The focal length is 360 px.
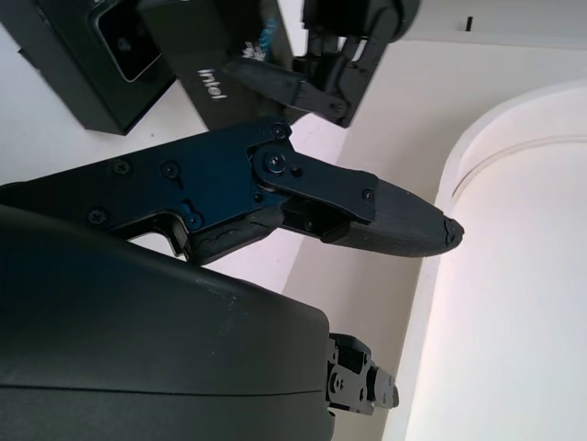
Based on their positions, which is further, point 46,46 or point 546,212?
point 546,212

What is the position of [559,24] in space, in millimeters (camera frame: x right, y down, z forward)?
(996, -758, 1377)

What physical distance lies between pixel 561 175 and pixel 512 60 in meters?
0.561

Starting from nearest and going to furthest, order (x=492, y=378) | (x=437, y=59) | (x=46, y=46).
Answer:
(x=46, y=46), (x=492, y=378), (x=437, y=59)

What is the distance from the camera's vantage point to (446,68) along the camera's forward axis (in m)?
1.419

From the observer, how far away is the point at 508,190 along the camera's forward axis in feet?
3.588

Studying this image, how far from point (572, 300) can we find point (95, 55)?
1.091 metres

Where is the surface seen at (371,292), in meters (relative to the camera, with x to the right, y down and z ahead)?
(0.212, 0.216, 1.098)

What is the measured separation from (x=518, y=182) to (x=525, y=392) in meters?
0.601

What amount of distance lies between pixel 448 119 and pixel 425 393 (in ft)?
3.083

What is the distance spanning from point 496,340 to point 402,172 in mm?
618

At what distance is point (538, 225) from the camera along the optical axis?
1013 millimetres

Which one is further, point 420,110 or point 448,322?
point 420,110

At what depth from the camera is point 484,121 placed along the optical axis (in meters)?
1.006

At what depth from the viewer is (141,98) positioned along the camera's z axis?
9.31 inches

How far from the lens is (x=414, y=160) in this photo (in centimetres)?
128.3

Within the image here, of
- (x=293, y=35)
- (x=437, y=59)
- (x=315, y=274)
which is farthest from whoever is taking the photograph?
(x=437, y=59)

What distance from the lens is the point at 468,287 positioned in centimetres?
98.2

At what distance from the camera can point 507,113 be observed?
994 millimetres

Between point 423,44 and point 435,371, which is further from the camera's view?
point 423,44

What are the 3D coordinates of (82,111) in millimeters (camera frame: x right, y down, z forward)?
(-138, -69, 225)

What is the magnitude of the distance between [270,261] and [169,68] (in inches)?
18.62

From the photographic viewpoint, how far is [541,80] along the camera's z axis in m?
1.284
